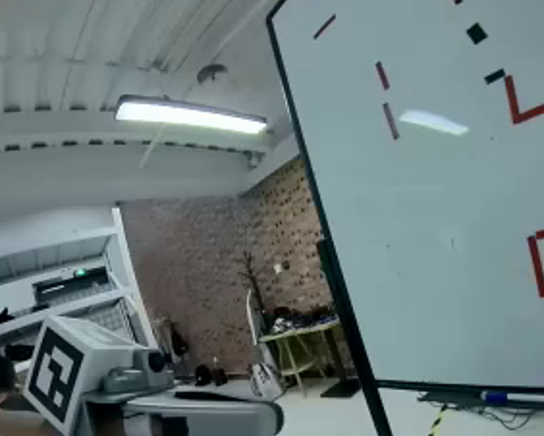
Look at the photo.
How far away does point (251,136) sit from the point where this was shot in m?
3.19 metres
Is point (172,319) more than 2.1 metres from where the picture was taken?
Yep
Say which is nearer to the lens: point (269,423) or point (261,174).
Point (269,423)
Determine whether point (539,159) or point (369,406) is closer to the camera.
Point (539,159)
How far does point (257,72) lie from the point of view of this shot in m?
2.42 metres
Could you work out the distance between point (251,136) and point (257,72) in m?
0.83 metres
